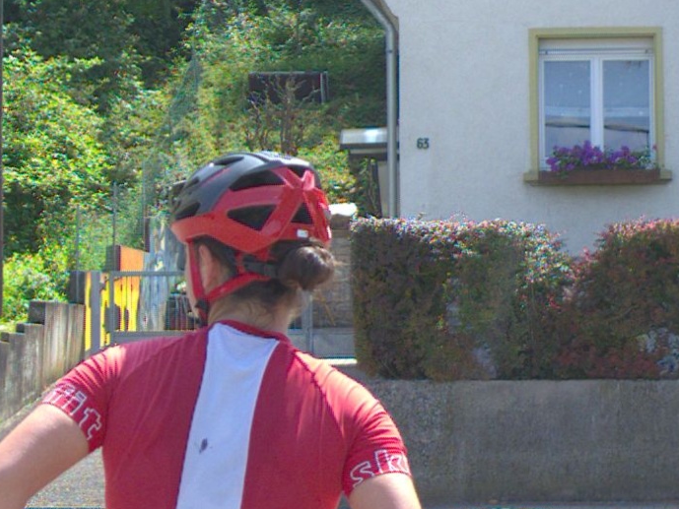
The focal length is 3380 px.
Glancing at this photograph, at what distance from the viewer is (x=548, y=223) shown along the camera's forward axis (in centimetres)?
2965

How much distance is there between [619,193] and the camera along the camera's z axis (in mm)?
35023

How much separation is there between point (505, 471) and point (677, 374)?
1.73m

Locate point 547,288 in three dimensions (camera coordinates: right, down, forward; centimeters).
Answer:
(182, 30, 2966)

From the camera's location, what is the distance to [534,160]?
3507cm

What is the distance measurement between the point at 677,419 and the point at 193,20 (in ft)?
112

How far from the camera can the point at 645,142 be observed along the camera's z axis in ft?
127

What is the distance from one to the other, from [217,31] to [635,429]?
112 ft

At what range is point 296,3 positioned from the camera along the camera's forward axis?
6378 cm

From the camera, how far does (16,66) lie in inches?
1907

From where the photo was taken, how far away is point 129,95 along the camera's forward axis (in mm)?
53361

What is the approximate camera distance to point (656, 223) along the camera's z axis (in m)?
29.6

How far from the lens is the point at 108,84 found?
51.7m

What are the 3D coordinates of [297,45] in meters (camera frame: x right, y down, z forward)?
(-0.76, -3.72, 60.57)

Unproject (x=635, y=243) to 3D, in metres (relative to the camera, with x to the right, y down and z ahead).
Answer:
(2.59, -0.09, 29.57)
